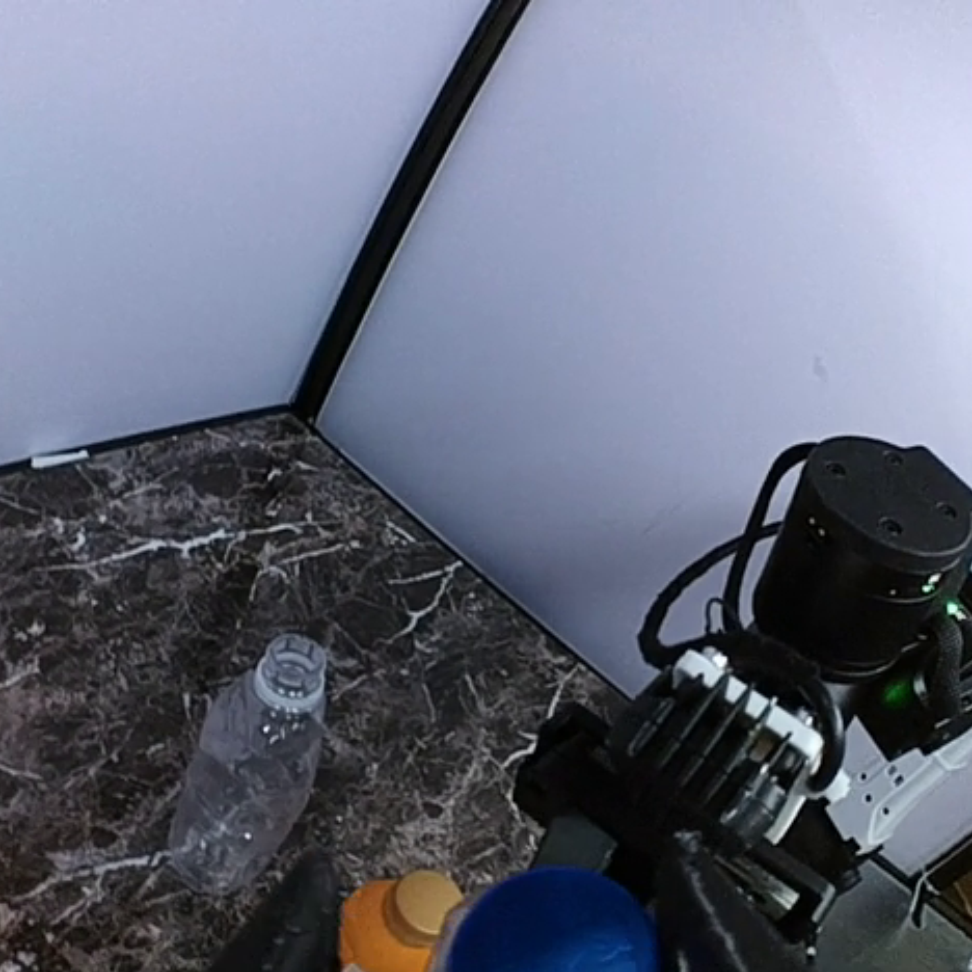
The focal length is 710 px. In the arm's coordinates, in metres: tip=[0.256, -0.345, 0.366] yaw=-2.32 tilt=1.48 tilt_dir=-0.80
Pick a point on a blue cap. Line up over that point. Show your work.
Blue cap: at (555, 933)
Where the gripper would land: (503, 879)
Offset right in the image: about 0.003 m
Offset up in the image: about -0.012 m
Image right, in the arm's axes = (cos(yaw), sin(yaw)) = (cos(-2.32), sin(-2.32)) = (-0.681, -0.732)
Image up, in the arm's axes = (-sin(yaw), cos(yaw)) = (0.732, -0.681)
Move = offset right * image right + offset up * image up = 0.003 * (-0.681, -0.732) + (-0.012) * (0.732, -0.681) = (-0.011, 0.006) m
New position = tip + move = (0.256, -0.345) + (-0.011, 0.006) = (0.245, -0.339) m
Distance to move = sqrt((-0.011)^2 + 0.006^2) = 0.013 m
Lined up before the move (within 0.02 m)? 0.013 < 0.02, so yes
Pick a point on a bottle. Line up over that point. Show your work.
Bottle: at (260, 742)
Where the gripper would land: (503, 879)
Offset right in the image: about -0.023 m
Offset up in the image: about 0.153 m
Image right, in the arm's axes = (cos(yaw), sin(yaw)) = (cos(-2.32), sin(-2.32)) = (-0.681, -0.732)
Image up, in the arm's axes = (-sin(yaw), cos(yaw)) = (0.732, -0.681)
Move = offset right * image right + offset up * image up = -0.023 * (-0.681, -0.732) + 0.153 * (0.732, -0.681) = (0.128, -0.087) m
New position = tip + move = (0.256, -0.345) + (0.128, -0.087) = (0.384, -0.432) m
Distance to move = sqrt(0.128^2 + (-0.087)^2) = 0.155 m
Lined up before the move (within 0.02 m)? 0.155 >= 0.02, so no
